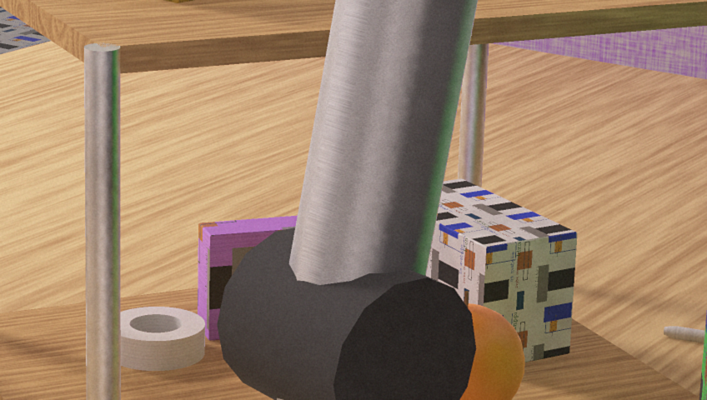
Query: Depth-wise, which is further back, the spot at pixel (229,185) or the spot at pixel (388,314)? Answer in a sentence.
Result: Of the pair the spot at pixel (229,185) and the spot at pixel (388,314), the one farther out is the spot at pixel (229,185).
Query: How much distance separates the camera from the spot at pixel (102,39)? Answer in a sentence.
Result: The spot at pixel (102,39) appears at a camera distance of 3 ft.
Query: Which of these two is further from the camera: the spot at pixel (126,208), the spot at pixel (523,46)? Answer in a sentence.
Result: Of the spot at pixel (126,208) and the spot at pixel (523,46), the more distant from the viewpoint is the spot at pixel (523,46).
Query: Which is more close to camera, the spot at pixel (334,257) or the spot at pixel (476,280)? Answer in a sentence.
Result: Measured from the camera, the closer of the spot at pixel (334,257) and the spot at pixel (476,280) is the spot at pixel (334,257).
